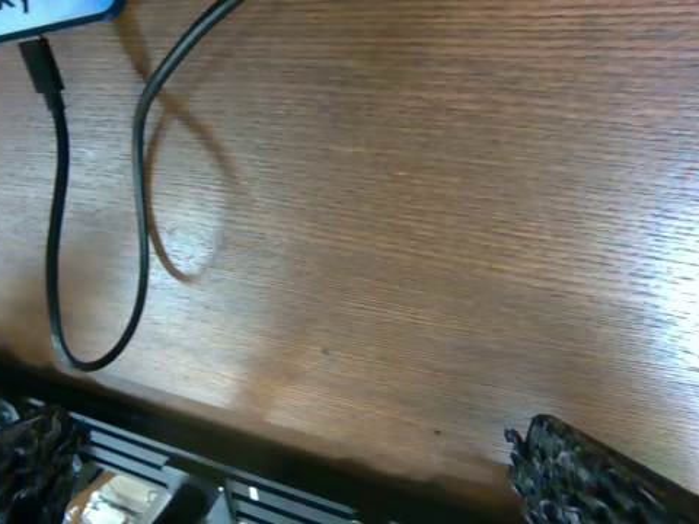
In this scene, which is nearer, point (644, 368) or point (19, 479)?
point (19, 479)

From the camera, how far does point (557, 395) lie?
198mm

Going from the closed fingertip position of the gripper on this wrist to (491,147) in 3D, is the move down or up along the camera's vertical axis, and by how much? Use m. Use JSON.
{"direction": "up", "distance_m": 0.071}

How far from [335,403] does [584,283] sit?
5.12 inches

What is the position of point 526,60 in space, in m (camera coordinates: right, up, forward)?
(0.050, 0.058, 0.141)

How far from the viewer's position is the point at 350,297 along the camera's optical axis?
20.4 centimetres

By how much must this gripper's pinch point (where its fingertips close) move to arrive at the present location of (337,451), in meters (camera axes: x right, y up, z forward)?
(0.003, -0.070, 0.167)

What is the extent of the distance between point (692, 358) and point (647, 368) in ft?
0.044

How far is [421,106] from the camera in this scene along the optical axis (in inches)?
6.11

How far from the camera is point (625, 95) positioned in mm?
139

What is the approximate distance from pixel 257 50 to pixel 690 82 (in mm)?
127

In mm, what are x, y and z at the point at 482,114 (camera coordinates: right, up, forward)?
(41, 46, 151)

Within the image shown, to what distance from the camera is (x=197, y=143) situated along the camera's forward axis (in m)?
0.187

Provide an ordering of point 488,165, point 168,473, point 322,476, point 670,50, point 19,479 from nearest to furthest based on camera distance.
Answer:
point 19,479 → point 670,50 → point 488,165 → point 322,476 → point 168,473

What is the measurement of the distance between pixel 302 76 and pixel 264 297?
10.2 centimetres

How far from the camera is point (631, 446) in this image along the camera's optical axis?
0.199 metres

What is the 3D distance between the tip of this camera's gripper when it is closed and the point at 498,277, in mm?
109

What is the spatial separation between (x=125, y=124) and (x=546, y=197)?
6.57 inches

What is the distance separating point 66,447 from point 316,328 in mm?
137

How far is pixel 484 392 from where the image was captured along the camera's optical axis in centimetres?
20.8

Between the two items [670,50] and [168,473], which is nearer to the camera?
[670,50]

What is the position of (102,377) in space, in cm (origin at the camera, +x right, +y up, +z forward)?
(-16.6, -7.8, 30.2)

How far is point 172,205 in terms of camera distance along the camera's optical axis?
208mm

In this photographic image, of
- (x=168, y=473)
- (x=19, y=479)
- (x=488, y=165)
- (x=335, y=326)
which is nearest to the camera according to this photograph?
(x=19, y=479)

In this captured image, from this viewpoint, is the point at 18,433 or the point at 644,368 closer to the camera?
the point at 18,433

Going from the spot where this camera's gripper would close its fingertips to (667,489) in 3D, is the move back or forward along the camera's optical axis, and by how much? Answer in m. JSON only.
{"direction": "back", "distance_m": 0.026}

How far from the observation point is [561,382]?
194 mm
